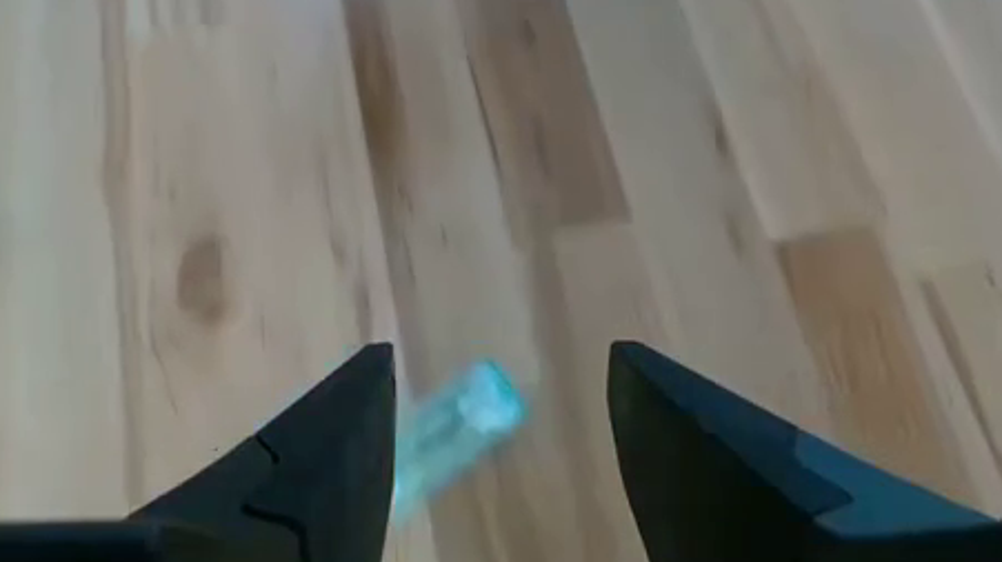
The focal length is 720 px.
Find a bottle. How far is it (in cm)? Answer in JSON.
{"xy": [454, 420], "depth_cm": 21.8}
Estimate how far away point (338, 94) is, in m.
0.28
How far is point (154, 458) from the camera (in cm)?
23.1
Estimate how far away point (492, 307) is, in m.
0.24
